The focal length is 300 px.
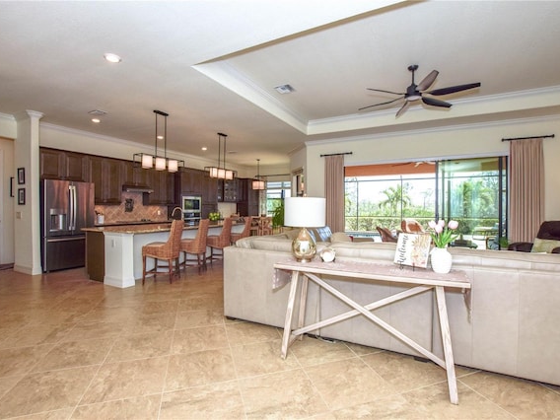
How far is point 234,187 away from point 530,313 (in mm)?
8767

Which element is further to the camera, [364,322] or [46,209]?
[46,209]

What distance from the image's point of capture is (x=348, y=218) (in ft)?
32.9

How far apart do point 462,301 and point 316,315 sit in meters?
1.14

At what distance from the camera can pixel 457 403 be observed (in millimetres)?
1789

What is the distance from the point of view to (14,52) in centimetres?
301

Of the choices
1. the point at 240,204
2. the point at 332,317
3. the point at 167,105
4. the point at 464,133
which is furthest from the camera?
the point at 240,204

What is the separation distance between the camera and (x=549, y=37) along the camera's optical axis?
297 cm

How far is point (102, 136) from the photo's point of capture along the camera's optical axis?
645 centimetres

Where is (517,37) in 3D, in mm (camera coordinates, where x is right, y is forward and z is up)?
(2393, 2972, 1736)

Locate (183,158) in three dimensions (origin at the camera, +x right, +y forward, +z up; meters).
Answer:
(-2.71, 8.48, 1.46)

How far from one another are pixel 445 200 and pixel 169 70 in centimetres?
529

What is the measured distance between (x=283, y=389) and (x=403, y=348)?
1012 millimetres

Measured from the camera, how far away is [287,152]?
811 cm

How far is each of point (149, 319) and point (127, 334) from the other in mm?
357

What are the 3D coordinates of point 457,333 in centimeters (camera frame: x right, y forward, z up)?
(128, 212, -89)

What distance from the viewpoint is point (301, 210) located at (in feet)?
7.74

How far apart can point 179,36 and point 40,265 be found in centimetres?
478

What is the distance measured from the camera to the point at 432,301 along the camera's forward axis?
2196mm

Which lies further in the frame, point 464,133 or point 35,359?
point 464,133

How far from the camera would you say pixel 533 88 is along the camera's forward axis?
4.23m

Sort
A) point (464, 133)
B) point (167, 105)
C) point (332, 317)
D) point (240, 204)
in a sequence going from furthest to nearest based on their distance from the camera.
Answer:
point (240, 204), point (464, 133), point (167, 105), point (332, 317)

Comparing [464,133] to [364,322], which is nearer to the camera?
[364,322]
